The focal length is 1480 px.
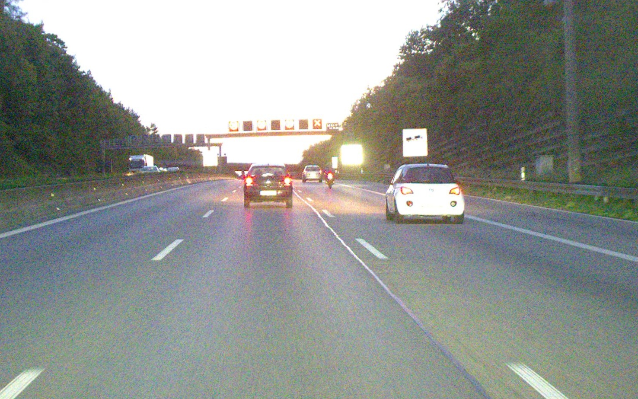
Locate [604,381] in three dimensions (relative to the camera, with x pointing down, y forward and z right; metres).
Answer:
(1.25, 10.31, 1.97)

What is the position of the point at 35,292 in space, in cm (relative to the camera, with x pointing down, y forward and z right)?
(106, 1687, -324)

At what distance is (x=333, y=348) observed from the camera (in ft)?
39.4

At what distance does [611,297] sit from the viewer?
16504mm

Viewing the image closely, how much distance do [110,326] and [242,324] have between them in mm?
1218

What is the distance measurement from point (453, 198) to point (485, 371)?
78.6ft

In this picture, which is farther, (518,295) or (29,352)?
(518,295)

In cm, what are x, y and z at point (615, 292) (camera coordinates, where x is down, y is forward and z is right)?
(106, 1714, 341)

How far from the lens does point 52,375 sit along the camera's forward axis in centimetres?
1051

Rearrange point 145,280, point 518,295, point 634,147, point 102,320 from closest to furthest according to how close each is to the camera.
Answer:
point 102,320, point 518,295, point 145,280, point 634,147

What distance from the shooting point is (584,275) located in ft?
63.9

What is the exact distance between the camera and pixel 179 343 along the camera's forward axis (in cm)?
1229

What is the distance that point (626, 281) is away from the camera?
18.7 meters

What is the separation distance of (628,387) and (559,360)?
4.27 feet

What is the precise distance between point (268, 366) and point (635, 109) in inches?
2034

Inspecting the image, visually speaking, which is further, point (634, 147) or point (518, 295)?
point (634, 147)

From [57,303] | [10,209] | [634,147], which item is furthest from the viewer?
[634,147]

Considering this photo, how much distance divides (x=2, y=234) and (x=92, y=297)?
13524mm

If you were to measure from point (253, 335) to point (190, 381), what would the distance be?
106 inches

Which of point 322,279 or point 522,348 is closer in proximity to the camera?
point 522,348

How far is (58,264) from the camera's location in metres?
21.4

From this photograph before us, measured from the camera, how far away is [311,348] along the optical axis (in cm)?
1194

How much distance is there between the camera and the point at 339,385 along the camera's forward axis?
1005 centimetres
